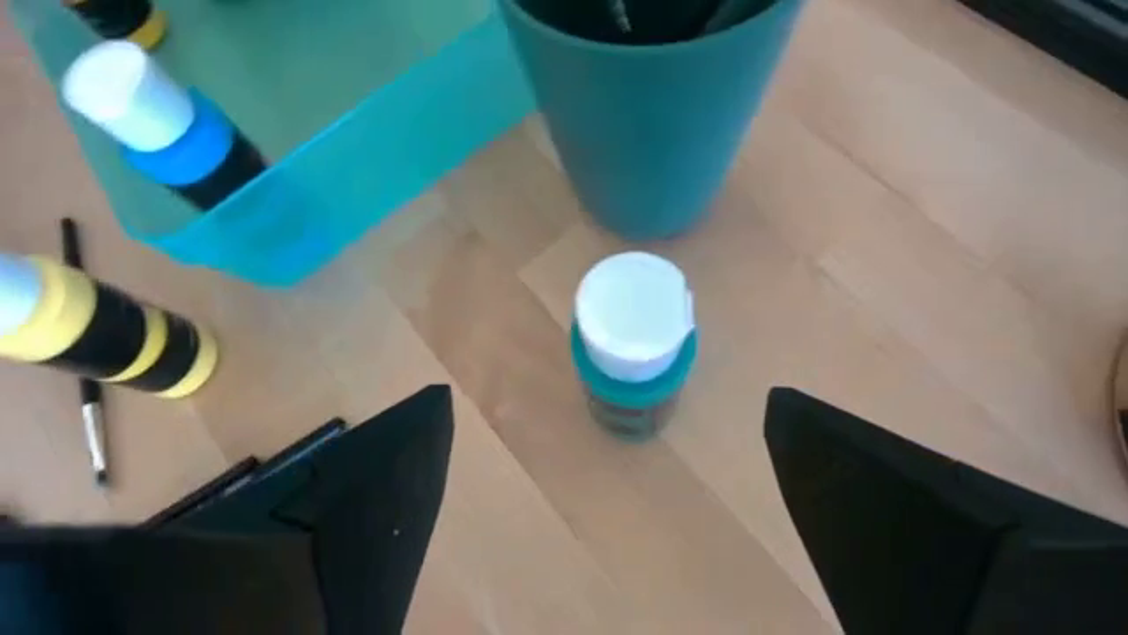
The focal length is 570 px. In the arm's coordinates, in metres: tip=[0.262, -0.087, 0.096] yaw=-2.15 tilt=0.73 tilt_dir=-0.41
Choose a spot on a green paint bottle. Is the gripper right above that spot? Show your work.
Green paint bottle: pixel (630, 336)
Spot straight below the gripper: (633, 469)
Gap right in the picture ≈ 0.003 m
Gap up in the picture ≈ 0.020 m
Picture right, in the arm's axes = (cos(yaw), sin(yaw)) = (cos(-2.15), sin(-2.15)) = (-0.547, -0.837)
Picture up, in the arm's axes = (-sin(yaw), cos(yaw)) = (0.837, -0.547)
Move = gap right * picture right + gap up * picture up = 0.003 * (-0.547, -0.837) + 0.020 * (0.837, -0.547) = (0.015, -0.013) m
New position = tip + move = (0.262, -0.087) + (0.015, -0.013) = (0.277, -0.100) m
Length of the move = sqrt(0.015^2 + (-0.013)^2) = 0.01985 m
Lined up (within 0.02 m)? 0.01985 < 0.02, so yes
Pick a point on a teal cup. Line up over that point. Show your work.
Teal cup: pixel (644, 106)
Spot straight below the gripper: (633, 469)
Gap right in the picture ≈ 0.008 m
Gap up in the picture ≈ 0.079 m
Picture right, in the arm's axes = (cos(yaw), sin(yaw)) = (cos(-2.15), sin(-2.15)) = (-0.547, -0.837)
Picture up, in the arm's axes = (-sin(yaw), cos(yaw)) = (0.837, -0.547)
Move = gap right * picture right + gap up * picture up = 0.008 * (-0.547, -0.837) + 0.079 * (0.837, -0.547) = (0.062, -0.050) m
New position = tip + move = (0.262, -0.087) + (0.062, -0.050) = (0.324, -0.137) m
Length of the move = sqrt(0.062^2 + (-0.050)^2) = 0.080 m
Already lined up (within 0.02 m)? 0.080 >= 0.02, so no
